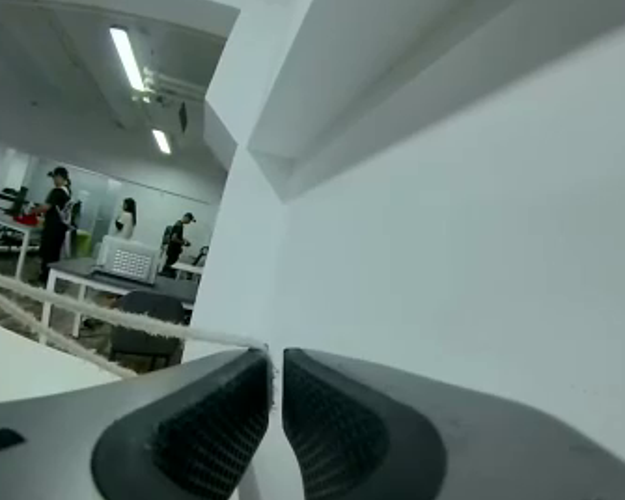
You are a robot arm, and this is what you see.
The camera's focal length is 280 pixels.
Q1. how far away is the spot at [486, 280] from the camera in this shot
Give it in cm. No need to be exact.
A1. The depth is 21 cm.

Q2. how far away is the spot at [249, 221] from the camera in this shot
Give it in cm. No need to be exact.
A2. The depth is 88 cm.

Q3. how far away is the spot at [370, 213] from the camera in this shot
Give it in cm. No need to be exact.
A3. The depth is 41 cm.

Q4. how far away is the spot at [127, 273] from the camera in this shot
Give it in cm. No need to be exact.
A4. The depth is 184 cm.

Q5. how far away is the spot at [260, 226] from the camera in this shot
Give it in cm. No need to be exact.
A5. The depth is 89 cm.

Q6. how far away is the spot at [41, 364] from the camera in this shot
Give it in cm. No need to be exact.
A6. The depth is 48 cm.

